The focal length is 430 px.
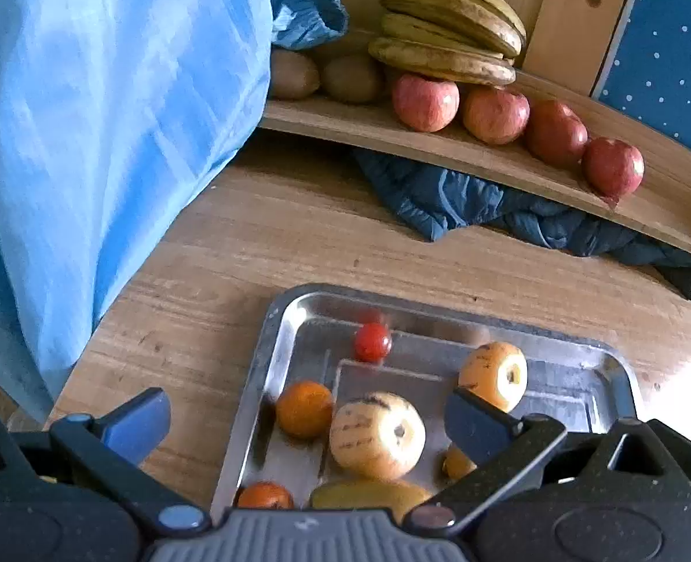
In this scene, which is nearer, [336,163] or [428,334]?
[428,334]

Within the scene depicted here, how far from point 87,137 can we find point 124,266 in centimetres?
10.8

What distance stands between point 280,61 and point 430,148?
161 mm

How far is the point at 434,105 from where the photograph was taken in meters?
0.349

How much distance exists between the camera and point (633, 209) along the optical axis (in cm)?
38.2

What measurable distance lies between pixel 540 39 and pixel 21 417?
0.915 metres

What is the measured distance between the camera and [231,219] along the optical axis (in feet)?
1.179

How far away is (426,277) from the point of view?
35.3 cm

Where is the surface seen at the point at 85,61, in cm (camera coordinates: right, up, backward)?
(-13.2, 11.6, -17.2)

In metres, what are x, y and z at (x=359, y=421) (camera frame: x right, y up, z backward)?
(0.008, -0.071, -0.210)

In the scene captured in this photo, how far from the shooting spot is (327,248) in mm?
356

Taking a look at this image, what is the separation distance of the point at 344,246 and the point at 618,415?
272mm

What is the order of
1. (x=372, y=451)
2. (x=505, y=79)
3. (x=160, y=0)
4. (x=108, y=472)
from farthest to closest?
(x=505, y=79), (x=160, y=0), (x=372, y=451), (x=108, y=472)

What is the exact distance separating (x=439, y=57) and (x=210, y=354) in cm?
30.0

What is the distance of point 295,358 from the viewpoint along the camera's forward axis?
0.912ft

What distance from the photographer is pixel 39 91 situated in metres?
0.160

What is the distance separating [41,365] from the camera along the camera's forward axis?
236 mm

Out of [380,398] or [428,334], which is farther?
[428,334]

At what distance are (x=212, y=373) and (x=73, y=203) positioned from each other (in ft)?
0.444

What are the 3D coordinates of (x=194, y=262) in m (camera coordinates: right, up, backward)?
(-0.116, 0.015, -0.319)

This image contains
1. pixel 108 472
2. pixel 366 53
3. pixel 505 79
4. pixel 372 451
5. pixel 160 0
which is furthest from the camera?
pixel 366 53

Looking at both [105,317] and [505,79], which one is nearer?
[105,317]

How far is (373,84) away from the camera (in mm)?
381
